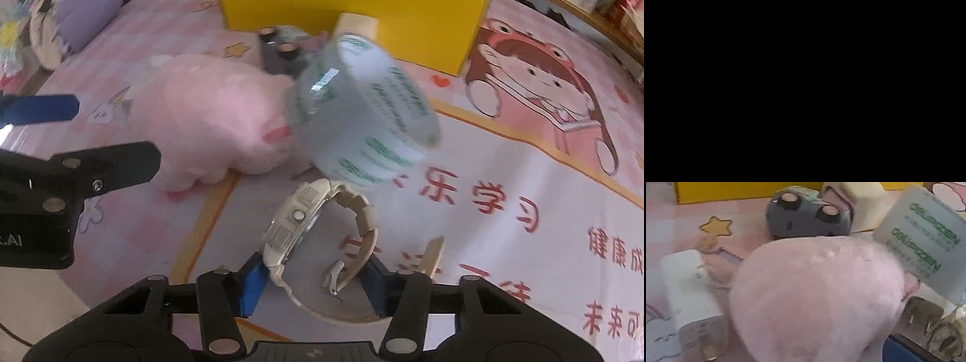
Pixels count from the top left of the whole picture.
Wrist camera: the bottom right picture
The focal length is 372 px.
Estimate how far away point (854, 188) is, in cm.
27.4
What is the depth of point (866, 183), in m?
0.28
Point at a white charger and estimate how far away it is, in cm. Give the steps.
Position in the image: (694, 303)
Opposite edges: (672, 316), (719, 305)
Size in the image = √((719 − 672)² + (316 − 305)²) = 48 px
Real size ≈ 2.6 cm
Depth = focal length × real size ÷ size in the image = 372 × 2.6 ÷ 48 = 20.2 cm
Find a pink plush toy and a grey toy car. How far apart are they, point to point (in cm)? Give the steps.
Pink plush toy: at (806, 309), depth ≈ 16.5 cm
Grey toy car: at (806, 212), depth ≈ 25.4 cm
Gap in the image plane ≈ 5.3 cm
Depth gap = 25.4 − 16.5 = 8.9 cm
Total distance = √(gap in the image plane² + depth gap²) = √(5.3² + 8.9²) = 10.4 cm
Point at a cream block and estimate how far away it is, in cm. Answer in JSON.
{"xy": [854, 186], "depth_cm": 27.6}
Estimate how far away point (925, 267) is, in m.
0.20
